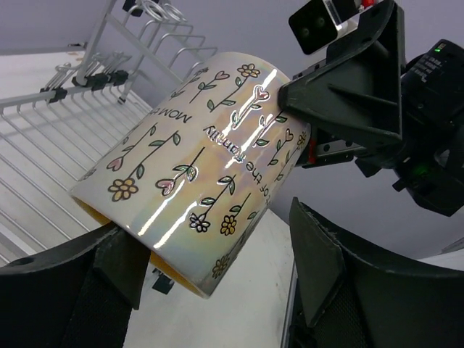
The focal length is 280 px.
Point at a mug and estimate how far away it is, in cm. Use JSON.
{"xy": [189, 183], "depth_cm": 11.9}
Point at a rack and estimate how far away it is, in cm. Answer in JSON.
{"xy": [59, 128], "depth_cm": 47.5}
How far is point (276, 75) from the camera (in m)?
0.147
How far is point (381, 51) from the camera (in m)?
0.179
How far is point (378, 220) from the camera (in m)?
0.714
